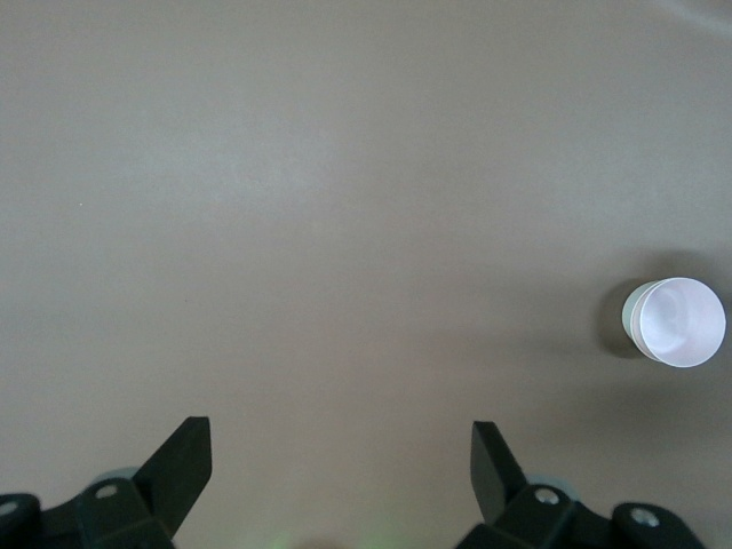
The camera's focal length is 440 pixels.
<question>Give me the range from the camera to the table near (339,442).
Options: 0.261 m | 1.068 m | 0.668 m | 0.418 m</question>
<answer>0.668 m</answer>
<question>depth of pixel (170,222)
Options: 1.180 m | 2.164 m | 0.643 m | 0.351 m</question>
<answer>0.643 m</answer>
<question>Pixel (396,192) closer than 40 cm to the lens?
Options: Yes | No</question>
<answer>No</answer>
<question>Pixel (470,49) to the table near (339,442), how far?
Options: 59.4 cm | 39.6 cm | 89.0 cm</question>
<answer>59.4 cm</answer>
